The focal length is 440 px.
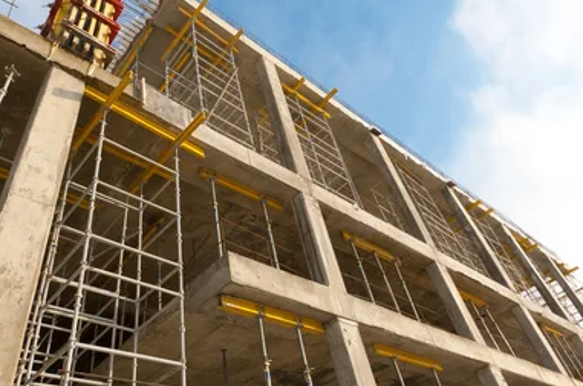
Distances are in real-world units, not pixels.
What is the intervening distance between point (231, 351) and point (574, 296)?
20.1 meters

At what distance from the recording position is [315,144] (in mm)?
13577

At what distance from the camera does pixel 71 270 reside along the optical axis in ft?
28.0

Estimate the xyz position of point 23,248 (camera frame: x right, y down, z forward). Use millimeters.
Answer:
(-2669, 559, 4098)

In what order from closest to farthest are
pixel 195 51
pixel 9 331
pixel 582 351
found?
pixel 9 331
pixel 195 51
pixel 582 351

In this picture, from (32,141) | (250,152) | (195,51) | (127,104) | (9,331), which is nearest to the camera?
(9,331)

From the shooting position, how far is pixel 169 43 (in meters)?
12.1

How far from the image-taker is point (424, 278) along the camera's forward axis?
12724 millimetres

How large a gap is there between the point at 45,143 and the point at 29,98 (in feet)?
5.27

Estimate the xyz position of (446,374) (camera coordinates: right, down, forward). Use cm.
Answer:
(322, 384, 1016)

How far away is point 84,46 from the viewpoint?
7278mm

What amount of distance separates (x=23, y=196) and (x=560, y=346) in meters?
18.6

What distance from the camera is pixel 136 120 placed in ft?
21.7

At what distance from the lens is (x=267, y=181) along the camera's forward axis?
8753mm

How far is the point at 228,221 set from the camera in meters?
9.17

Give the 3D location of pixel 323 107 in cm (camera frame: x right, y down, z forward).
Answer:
(97, -273, 1407)

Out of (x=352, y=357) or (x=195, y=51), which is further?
(x=195, y=51)

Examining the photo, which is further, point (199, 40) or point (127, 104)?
point (199, 40)

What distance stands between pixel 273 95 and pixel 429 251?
18.7ft

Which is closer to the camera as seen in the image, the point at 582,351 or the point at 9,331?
the point at 9,331

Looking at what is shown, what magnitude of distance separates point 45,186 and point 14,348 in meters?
1.83

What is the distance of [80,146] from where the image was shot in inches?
257

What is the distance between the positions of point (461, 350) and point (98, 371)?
703 cm
